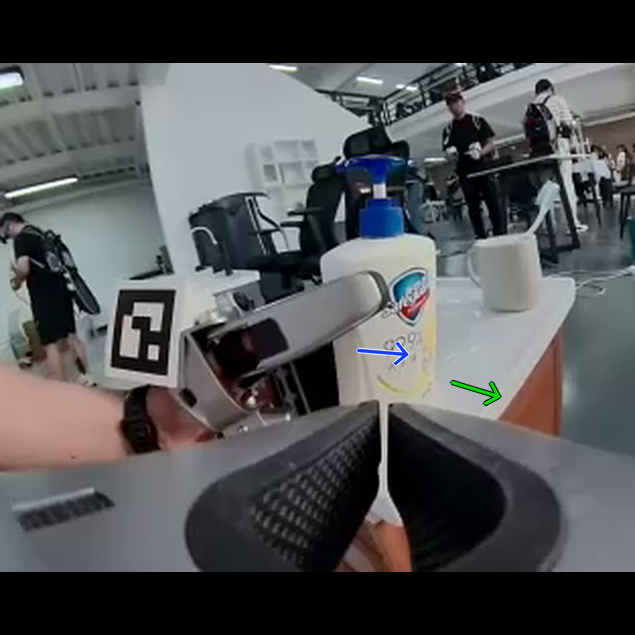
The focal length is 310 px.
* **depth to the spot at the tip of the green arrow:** 0.8 feet
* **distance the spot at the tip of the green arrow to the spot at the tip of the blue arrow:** 0.3 feet
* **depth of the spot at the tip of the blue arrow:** 0.7 feet
